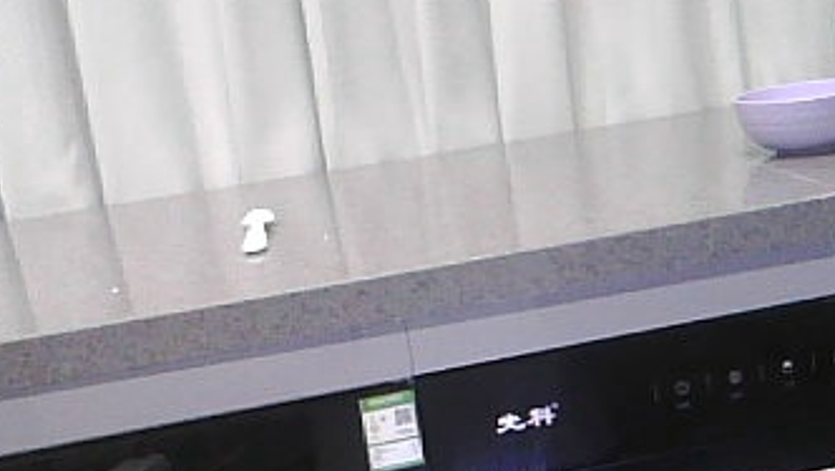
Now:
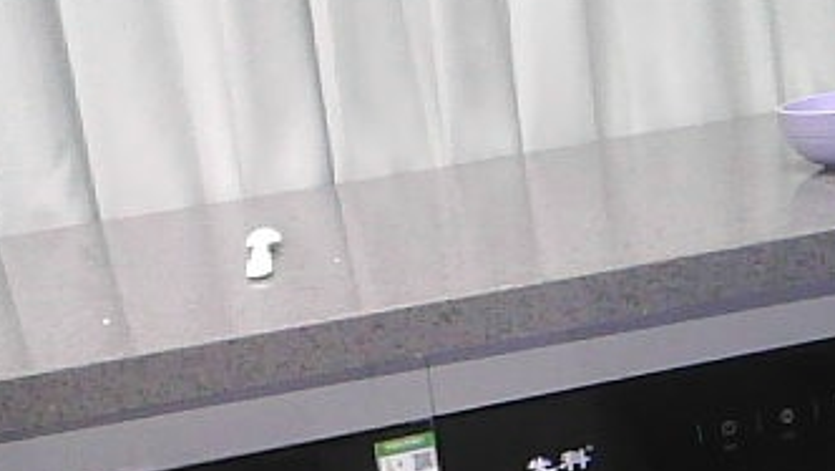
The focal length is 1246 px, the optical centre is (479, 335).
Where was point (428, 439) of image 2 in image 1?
[408, 396]
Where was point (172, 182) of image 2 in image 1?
[173, 170]
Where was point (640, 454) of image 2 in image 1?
[600, 412]
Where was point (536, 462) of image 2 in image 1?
[507, 418]
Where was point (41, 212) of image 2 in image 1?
[50, 197]
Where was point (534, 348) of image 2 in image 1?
[503, 314]
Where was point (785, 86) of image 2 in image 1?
[752, 80]
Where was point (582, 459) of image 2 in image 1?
[548, 416]
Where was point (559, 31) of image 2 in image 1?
[537, 28]
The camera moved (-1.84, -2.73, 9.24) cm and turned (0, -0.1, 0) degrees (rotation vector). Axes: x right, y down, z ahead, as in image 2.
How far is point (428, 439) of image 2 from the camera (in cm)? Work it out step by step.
Match in image 1: (408, 396)
Lens distortion: small
Without the rotation = (408, 396) rotated by (0, 0.1, 0) degrees = (410, 396)
Parallax in y = 396 − 439 = -43 px
Pixels from centre = 396 − 335 = 61 px
Depth = (focal length × move down − pixels from centre × move ahead) ÷ parallax = (1246 × (-2.73) − 61 × 9.24) ÷ (-43) = (-3401.58 − 563.64) ÷ (-43) = -3965.22 ÷ (-43) = 92.2 cm
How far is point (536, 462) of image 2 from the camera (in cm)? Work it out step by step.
Match in image 1: (507, 418)
Lens distortion: small
Without the rotation = (507, 418) rotated by (0, 0.1, 0) degrees = (509, 418)
Parallax in y = 418 − 462 = -44 px
Pixels from centre = 418 − 335 = 83 px
Depth = (focal length × move down − pixels from centre × move ahead) ÷ parallax = (1246 × (-2.73) − 83 × 9.24) ÷ (-44) = (-3401.58 − 766.92) ÷ (-44) = -4168.5 ÷ (-44) = 94.7 cm
